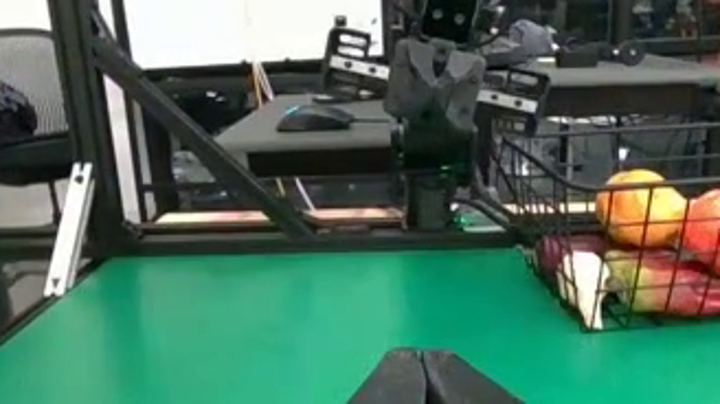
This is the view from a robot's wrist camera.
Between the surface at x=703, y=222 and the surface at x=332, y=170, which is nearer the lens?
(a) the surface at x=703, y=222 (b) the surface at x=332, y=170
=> a
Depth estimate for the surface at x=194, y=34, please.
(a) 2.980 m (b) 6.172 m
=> a
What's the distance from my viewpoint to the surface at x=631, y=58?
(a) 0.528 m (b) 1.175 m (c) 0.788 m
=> b
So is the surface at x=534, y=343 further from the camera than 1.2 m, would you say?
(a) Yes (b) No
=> b
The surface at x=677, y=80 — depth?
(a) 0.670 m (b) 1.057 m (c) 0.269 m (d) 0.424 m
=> b
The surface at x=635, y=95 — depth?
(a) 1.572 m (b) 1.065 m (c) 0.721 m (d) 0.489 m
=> b
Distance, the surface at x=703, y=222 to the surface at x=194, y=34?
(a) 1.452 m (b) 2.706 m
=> b
